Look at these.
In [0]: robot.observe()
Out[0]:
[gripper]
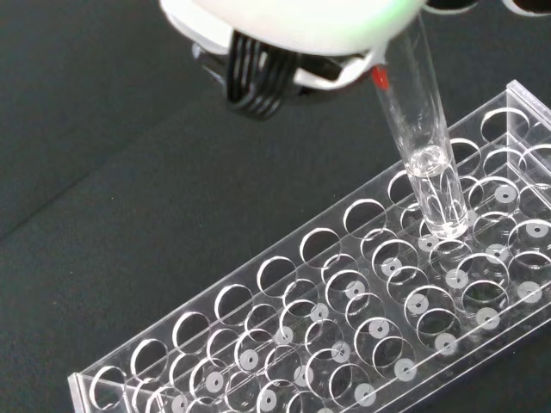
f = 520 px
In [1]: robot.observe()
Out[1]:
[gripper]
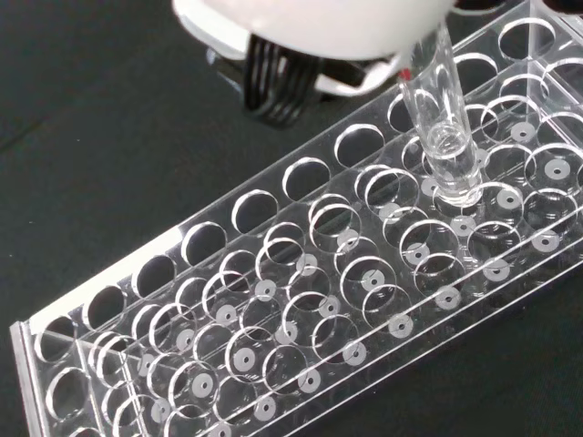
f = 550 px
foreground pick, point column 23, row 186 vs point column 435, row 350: point column 435, row 350
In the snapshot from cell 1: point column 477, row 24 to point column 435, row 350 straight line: 7 inches
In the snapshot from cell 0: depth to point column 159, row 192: 15 inches
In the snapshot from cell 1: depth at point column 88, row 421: 9 inches
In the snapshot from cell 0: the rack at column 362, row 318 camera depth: 11 inches
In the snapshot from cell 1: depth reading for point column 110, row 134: 14 inches
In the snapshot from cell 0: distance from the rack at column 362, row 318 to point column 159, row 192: 7 inches
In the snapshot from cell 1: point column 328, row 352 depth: 10 inches
